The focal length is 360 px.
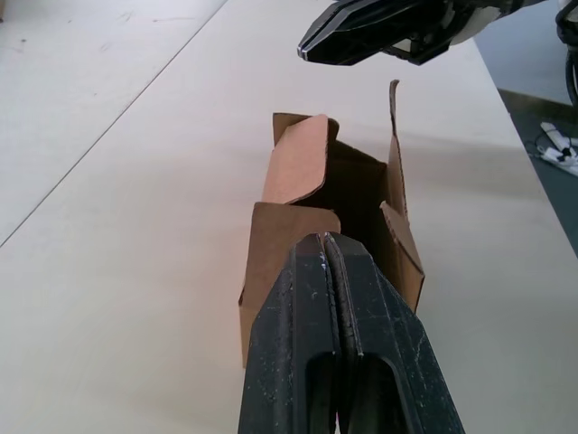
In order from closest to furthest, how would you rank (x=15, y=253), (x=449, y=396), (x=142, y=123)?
(x=449, y=396) → (x=15, y=253) → (x=142, y=123)

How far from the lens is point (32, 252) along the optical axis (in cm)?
21.5

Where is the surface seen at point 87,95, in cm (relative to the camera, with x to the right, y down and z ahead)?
(-18.8, -11.1, 33.0)

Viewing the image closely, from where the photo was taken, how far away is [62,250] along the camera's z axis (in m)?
0.217

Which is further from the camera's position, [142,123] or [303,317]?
[142,123]

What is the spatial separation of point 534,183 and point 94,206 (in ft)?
1.185

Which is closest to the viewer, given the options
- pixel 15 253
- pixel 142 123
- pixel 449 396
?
pixel 449 396

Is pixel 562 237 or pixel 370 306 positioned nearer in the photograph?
pixel 370 306

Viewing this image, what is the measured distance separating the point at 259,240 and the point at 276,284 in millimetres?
48

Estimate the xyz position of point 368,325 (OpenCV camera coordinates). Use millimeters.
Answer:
(14, 19, 60)

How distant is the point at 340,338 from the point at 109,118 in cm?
31.8

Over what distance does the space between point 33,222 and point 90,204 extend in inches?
1.39

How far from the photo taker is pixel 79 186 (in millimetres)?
253

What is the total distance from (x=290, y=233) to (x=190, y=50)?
369mm

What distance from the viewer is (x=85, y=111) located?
12.33 inches

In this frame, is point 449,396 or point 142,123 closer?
point 449,396

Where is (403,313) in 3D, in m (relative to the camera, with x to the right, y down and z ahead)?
(0.021, 0.018, 0.065)

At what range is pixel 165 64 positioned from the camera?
15.09 inches

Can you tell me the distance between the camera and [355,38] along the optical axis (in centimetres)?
16.9

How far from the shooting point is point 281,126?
19.0 cm

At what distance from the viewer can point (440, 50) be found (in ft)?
0.664

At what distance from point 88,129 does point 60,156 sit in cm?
3.7

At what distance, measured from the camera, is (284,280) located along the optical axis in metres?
0.073
